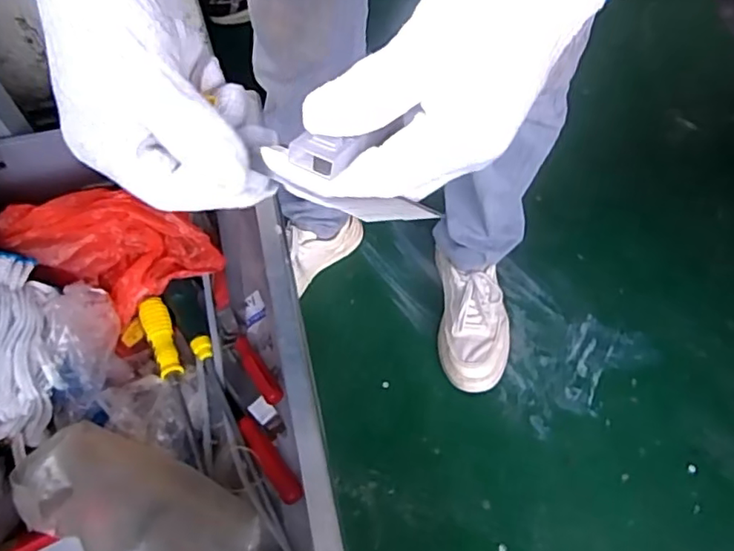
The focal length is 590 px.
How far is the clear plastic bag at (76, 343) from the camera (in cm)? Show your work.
Edge pixels: (80, 283), (88, 416)
Real size ≈ 13.8 cm
Apparent size = √((88 - 80)² + (416 - 283)²) = 133 px
Distance = focal length · real size / apparent size = 590 · 13.8 / 133 = 61.2 cm
